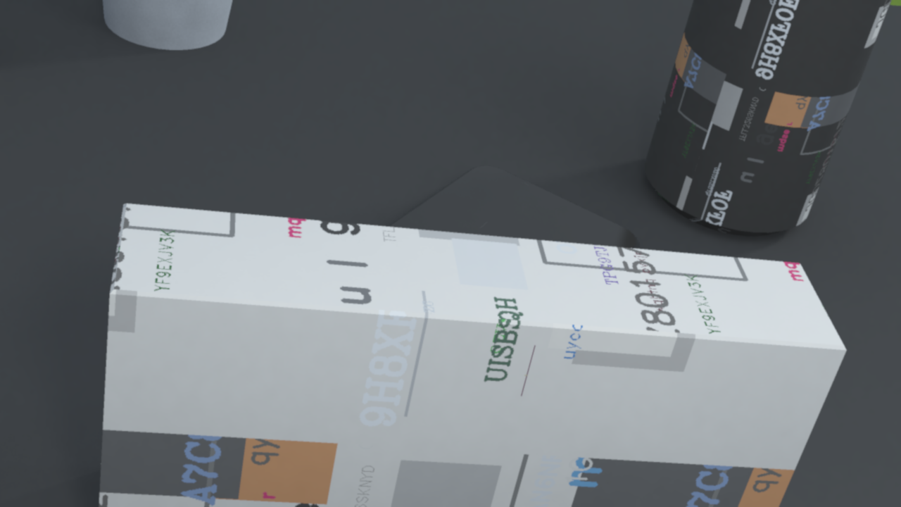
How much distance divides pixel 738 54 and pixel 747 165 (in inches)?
1.78

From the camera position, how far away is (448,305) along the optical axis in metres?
0.333

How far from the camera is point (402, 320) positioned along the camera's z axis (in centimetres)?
32.9

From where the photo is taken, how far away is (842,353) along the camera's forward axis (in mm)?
350

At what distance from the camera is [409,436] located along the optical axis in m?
0.350

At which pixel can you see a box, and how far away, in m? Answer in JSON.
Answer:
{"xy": [448, 369], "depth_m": 0.339}

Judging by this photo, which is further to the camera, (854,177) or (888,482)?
(854,177)

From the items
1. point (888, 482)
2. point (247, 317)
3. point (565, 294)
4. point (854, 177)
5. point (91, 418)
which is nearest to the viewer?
point (247, 317)

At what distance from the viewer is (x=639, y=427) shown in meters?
0.357

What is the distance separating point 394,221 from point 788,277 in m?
0.181

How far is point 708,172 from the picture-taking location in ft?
1.795

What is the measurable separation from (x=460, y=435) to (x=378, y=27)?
1.146 ft

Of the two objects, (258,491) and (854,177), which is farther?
(854,177)

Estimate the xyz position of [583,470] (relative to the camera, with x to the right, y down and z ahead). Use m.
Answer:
(0.035, 0.057, 0.364)

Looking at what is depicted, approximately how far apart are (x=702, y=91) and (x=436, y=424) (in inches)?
9.37

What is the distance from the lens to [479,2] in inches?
27.92

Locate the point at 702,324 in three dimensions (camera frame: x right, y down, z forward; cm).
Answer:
(6.3, 1.8, 34.6)

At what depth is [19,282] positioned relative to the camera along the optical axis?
457mm
